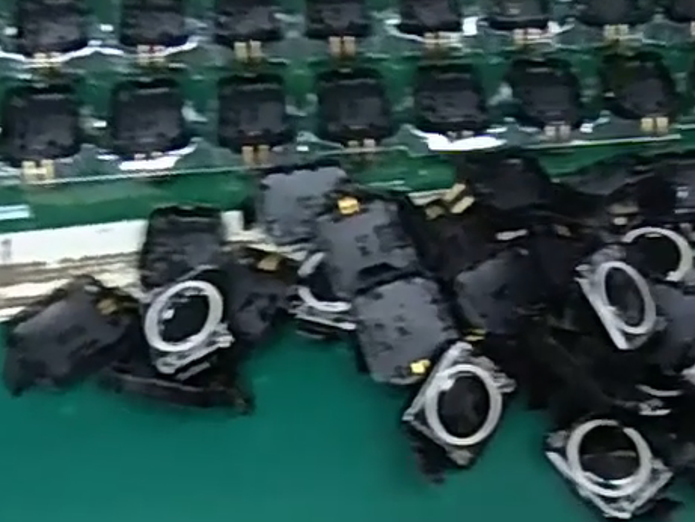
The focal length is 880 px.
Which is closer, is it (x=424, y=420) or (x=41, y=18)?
(x=424, y=420)

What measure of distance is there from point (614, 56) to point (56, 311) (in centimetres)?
28.3

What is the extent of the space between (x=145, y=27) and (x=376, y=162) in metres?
0.13

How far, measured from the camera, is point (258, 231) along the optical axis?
0.37m

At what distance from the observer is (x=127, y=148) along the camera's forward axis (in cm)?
38.8

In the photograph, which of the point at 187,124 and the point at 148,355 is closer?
the point at 148,355

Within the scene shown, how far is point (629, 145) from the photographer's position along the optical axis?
0.39m

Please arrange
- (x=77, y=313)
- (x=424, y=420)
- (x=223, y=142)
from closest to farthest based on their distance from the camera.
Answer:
(x=424, y=420), (x=77, y=313), (x=223, y=142)

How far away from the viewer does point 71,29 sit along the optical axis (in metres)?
0.42

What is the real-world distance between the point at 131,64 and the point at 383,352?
19.1cm

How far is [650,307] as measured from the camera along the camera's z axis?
322mm

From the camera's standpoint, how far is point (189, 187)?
383mm

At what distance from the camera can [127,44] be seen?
1.381ft

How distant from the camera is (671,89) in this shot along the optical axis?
41.4cm

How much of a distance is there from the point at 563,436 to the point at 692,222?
11.8 centimetres

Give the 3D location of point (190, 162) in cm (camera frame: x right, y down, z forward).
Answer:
(-6.8, -4.3, 38.7)

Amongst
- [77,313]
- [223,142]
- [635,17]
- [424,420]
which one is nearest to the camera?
[424,420]

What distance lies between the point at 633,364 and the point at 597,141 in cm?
12.0

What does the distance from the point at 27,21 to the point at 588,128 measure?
0.27m

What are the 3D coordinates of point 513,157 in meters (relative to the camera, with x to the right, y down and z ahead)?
(0.074, -0.046, 0.386)

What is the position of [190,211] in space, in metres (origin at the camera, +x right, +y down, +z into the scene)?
(-0.065, -0.021, 0.371)

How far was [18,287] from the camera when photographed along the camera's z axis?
1.175ft
